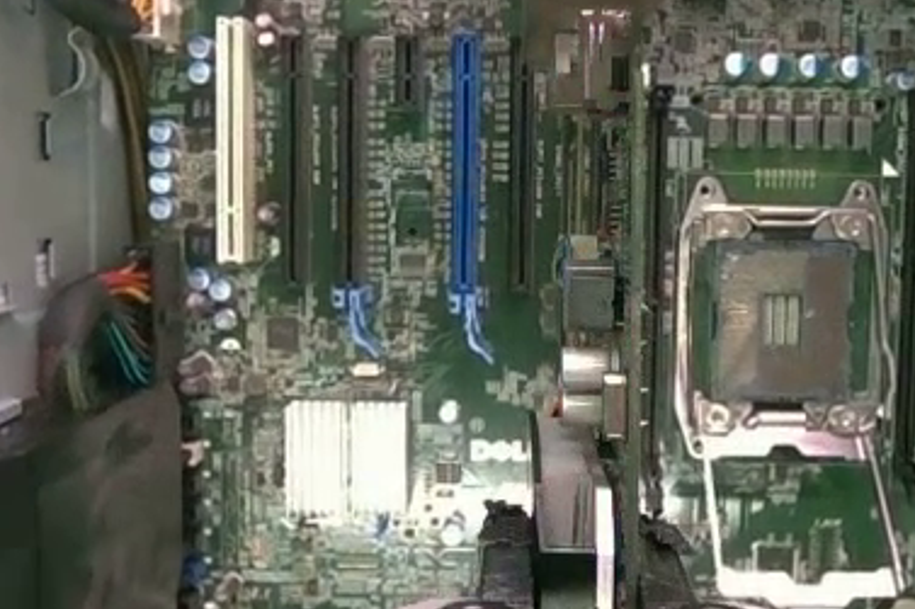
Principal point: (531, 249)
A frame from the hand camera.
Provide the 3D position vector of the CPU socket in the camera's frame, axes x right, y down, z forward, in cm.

(9.0, 1.3, 34.8)

